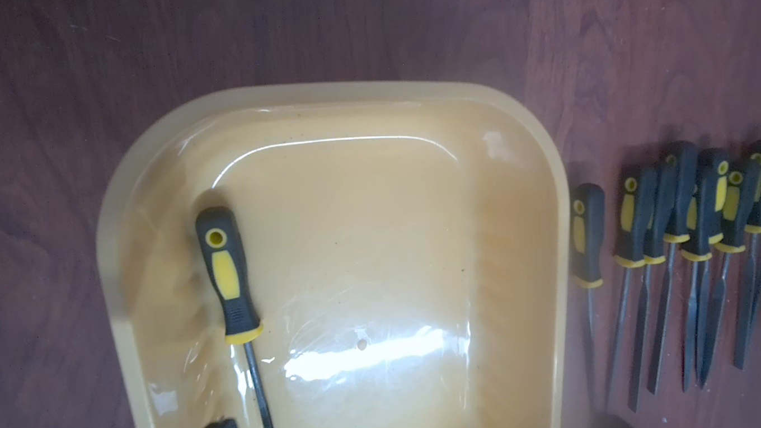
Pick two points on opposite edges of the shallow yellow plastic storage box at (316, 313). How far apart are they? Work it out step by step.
Real size: about 16.5 cm
Edge pixels: (109, 313), (564, 313)
Apparent size = 564 - 109 = 455 px
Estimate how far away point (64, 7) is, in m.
0.147
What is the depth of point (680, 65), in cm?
23.6
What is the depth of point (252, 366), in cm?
19.0
